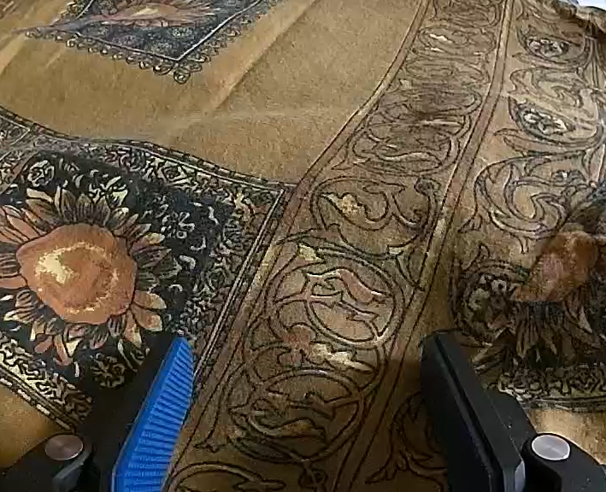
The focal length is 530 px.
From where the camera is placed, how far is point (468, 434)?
0.274 ft

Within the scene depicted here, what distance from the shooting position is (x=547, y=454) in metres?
0.075

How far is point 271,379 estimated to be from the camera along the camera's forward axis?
0.402ft

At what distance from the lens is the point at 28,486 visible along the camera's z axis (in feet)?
0.223
